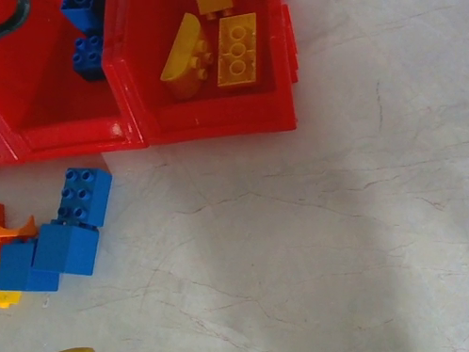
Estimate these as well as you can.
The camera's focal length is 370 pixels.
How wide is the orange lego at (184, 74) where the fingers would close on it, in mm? 34 mm
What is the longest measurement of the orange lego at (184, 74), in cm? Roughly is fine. 6 cm
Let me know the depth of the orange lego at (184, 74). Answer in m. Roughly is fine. 0.30 m
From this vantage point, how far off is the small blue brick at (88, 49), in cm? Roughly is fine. 34 cm
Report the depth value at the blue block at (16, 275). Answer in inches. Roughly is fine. 12 in
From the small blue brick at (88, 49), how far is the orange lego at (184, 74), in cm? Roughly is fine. 11 cm
